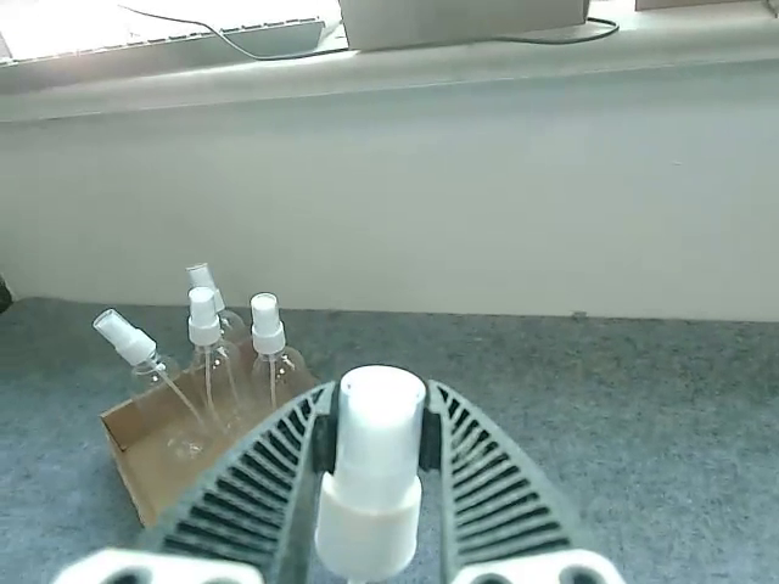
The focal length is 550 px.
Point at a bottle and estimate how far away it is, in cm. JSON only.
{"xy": [161, 402], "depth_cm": 44.4}
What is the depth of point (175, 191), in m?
0.581
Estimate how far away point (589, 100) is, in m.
0.433
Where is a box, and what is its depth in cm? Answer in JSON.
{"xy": [374, 23], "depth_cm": 40.9}
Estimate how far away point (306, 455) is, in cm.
10.2
